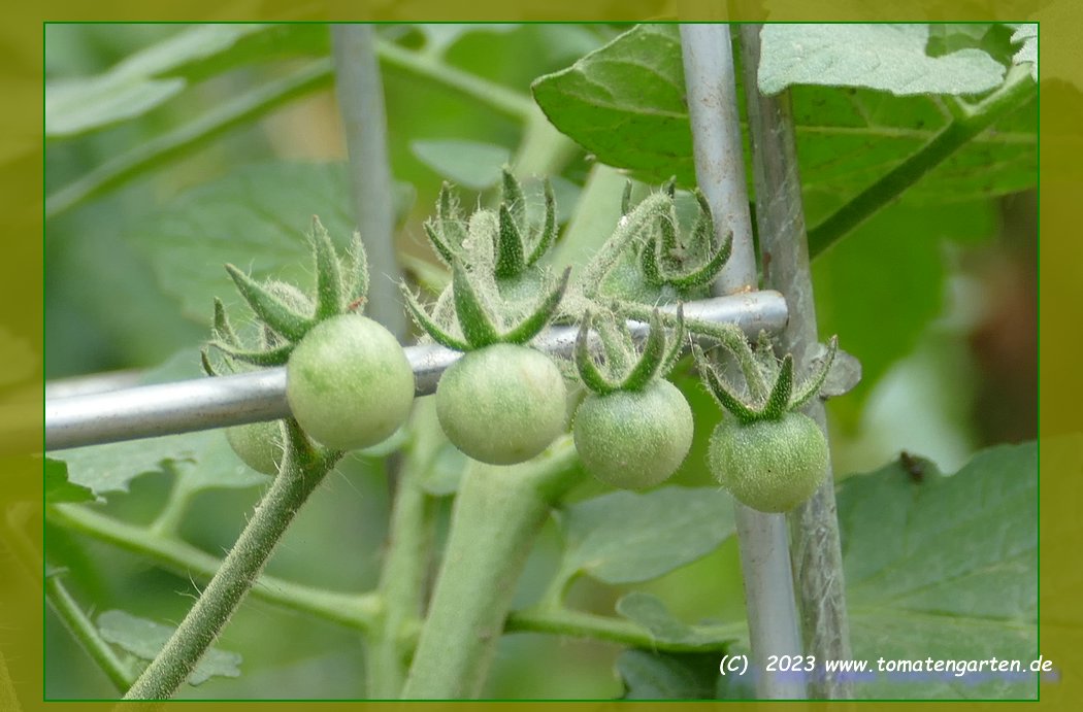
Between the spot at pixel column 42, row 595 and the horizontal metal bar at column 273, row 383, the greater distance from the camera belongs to the spot at pixel column 42, row 595.
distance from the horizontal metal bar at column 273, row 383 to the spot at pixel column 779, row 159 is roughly 8 cm
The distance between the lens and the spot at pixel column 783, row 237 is 24 cm.
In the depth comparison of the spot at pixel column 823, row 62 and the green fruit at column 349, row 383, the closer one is the green fruit at column 349, row 383.
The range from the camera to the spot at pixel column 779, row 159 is 24 cm.
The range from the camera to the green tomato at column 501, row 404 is 19 cm.
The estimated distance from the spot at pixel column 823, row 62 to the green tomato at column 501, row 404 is 8 cm.
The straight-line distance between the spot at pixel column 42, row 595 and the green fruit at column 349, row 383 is 11 cm.
